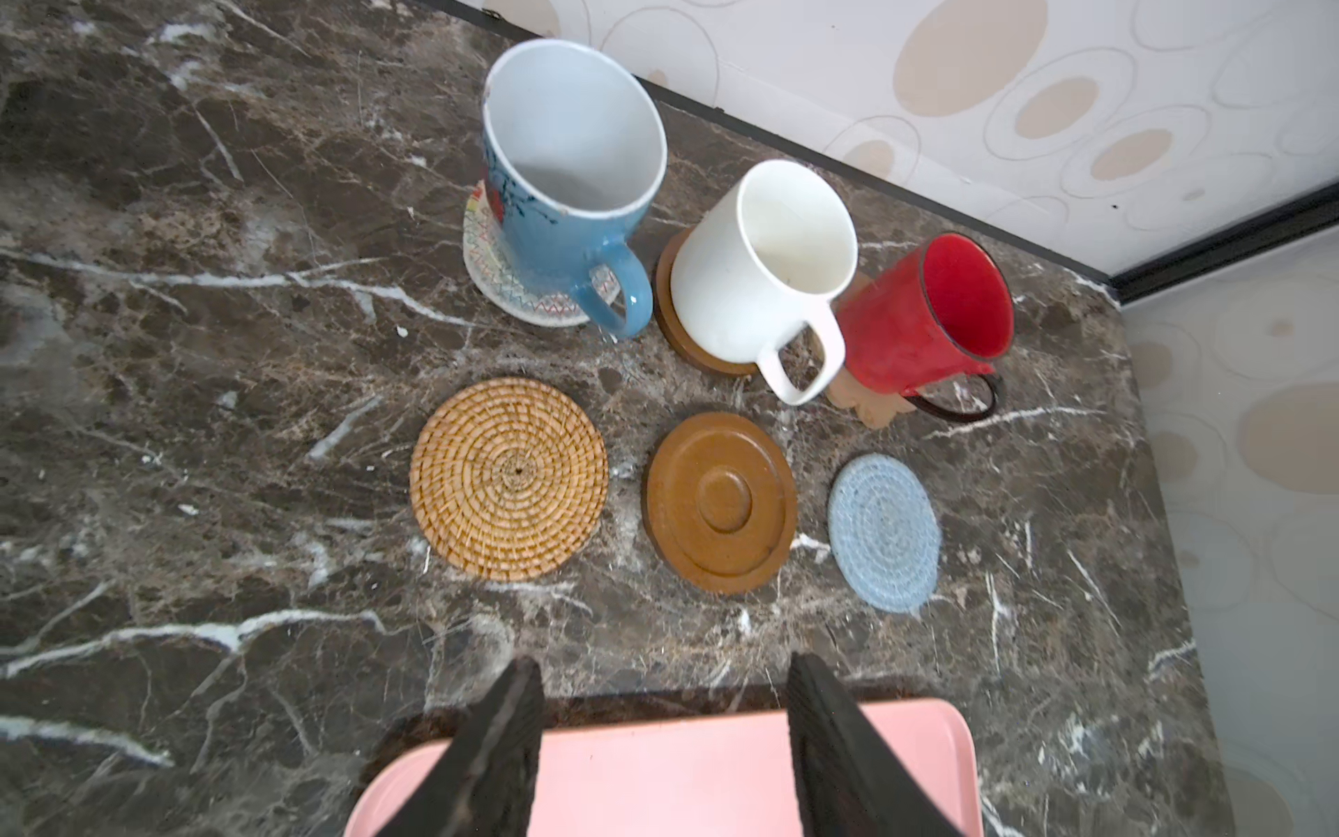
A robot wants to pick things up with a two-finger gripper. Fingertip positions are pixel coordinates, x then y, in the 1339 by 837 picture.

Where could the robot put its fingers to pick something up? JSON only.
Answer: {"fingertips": [[464, 164], [648, 235]]}

